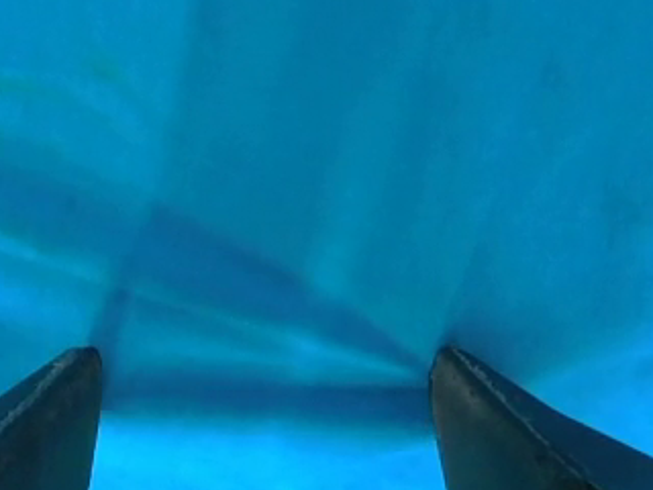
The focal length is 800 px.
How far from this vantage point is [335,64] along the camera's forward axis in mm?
122

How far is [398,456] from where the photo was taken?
0.158 meters

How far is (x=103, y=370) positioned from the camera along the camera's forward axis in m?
0.149

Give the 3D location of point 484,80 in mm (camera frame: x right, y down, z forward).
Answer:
(24, -25, 123)

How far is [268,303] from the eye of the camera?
14.2 centimetres

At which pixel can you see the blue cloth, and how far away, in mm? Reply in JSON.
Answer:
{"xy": [286, 72], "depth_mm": 122}

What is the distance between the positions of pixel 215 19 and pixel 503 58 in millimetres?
43

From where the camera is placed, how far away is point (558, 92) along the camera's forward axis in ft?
0.405

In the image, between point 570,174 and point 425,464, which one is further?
point 425,464

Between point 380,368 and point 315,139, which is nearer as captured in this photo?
point 315,139

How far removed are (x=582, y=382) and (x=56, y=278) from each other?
0.097 meters

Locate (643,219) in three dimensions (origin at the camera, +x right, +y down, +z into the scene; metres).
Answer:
(0.051, -0.004, 0.133)

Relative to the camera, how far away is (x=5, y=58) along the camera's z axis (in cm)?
12.2

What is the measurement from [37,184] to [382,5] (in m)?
0.063

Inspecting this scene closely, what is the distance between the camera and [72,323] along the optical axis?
0.145 meters

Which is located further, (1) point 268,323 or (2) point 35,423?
(1) point 268,323

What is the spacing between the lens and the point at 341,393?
151 millimetres
